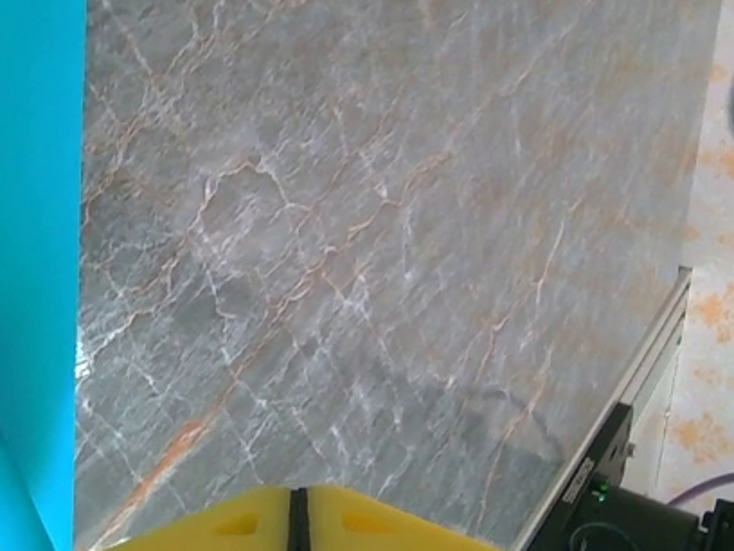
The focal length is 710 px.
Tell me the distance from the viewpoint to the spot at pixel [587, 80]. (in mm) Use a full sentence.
Seen from the camera, the spot at pixel [587, 80] lies at a depth of 305 mm.

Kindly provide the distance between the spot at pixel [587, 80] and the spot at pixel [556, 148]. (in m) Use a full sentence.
The spot at pixel [556, 148] lies at a distance from the spot at pixel [587, 80] of about 0.038 m.

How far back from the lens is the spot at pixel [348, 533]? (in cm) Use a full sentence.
Looking through the camera, the spot at pixel [348, 533] is about 7.6 cm away.

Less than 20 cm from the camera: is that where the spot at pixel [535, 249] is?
No.

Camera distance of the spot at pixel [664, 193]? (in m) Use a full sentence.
From the lens, the spot at pixel [664, 193] is about 0.494 m away.

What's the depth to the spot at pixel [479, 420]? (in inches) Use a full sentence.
The spot at pixel [479, 420] has a depth from the camera of 11.2 in.

